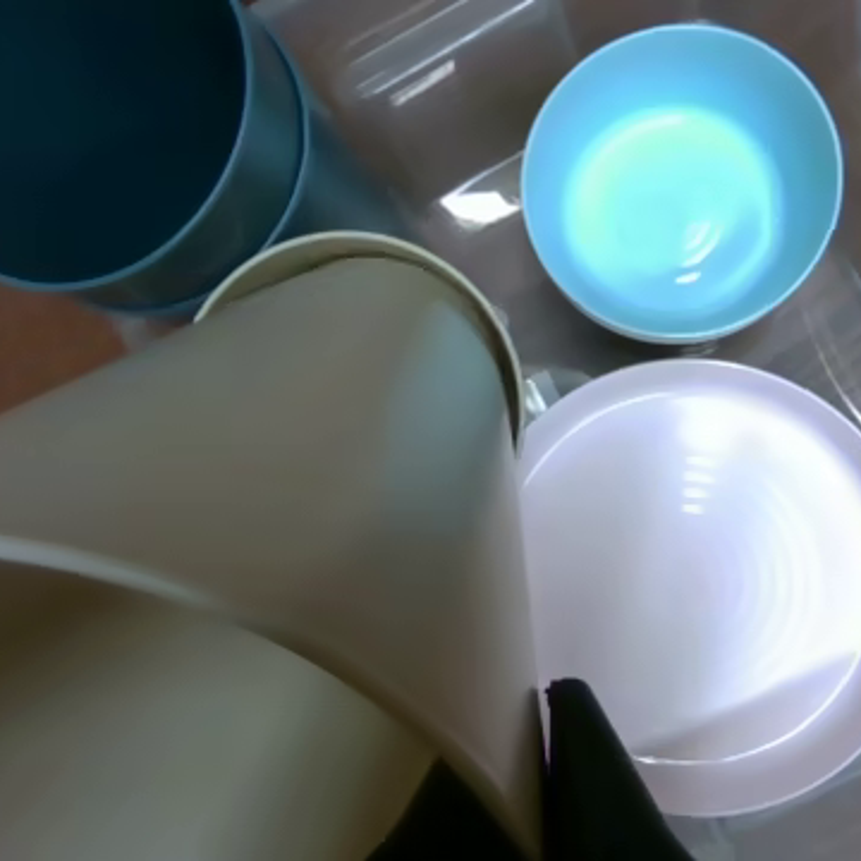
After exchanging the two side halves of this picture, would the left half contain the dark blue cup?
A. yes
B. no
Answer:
B.
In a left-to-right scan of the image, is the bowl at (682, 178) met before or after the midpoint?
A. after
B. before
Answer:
A.
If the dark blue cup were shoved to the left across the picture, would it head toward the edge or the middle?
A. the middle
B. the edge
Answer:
B.
